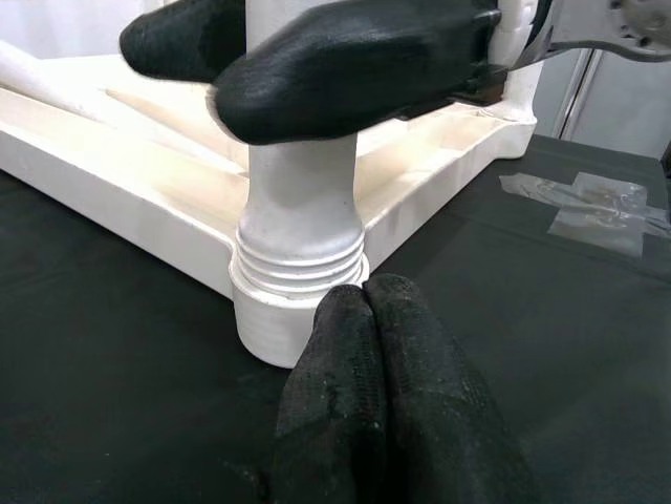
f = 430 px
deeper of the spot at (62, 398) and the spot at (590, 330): The spot at (590, 330).
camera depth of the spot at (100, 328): 178 mm.
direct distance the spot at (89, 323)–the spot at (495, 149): 374 mm.
